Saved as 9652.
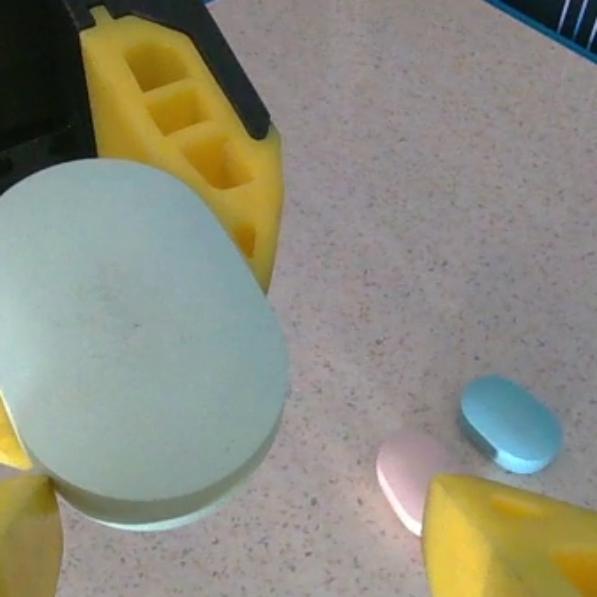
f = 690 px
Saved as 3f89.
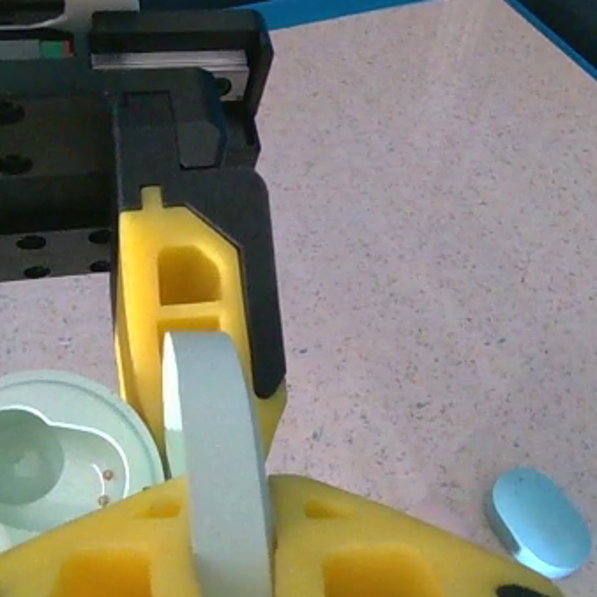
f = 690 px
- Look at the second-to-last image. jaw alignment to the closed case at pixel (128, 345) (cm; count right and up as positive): (-1.6, 1.8)
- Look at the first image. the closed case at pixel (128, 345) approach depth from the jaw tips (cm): 1.3
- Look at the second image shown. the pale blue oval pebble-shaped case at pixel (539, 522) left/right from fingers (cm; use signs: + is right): 16.7
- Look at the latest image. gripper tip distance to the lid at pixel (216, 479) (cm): 2.3
